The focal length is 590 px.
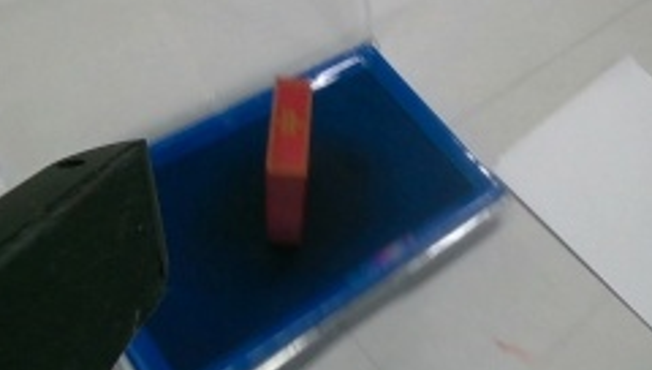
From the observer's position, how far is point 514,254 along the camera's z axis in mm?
211

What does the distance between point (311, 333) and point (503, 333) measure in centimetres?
6.8

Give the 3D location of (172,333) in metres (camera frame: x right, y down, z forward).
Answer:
(-0.043, 0.043, 0.174)

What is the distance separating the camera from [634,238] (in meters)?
0.217

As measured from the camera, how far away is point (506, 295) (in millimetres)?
202

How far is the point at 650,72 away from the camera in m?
0.267

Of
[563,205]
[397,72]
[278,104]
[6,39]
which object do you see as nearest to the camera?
[278,104]

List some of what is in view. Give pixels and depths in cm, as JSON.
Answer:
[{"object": "red block", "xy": [289, 161], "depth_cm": 15.6}, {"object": "blue tray", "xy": [381, 183], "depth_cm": 20.6}]

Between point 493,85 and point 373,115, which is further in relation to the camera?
point 493,85

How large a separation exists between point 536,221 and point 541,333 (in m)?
0.045

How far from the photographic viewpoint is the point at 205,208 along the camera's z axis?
0.196 metres

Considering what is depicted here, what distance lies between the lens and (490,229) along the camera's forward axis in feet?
0.706

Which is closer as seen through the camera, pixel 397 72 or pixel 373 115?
pixel 373 115

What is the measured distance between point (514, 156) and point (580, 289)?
0.060m

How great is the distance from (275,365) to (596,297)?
4.64 inches

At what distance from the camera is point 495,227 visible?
0.216 m

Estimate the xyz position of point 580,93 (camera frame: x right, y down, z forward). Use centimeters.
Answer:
(11.5, -4.2, 25.5)

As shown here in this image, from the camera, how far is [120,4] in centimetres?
21.9
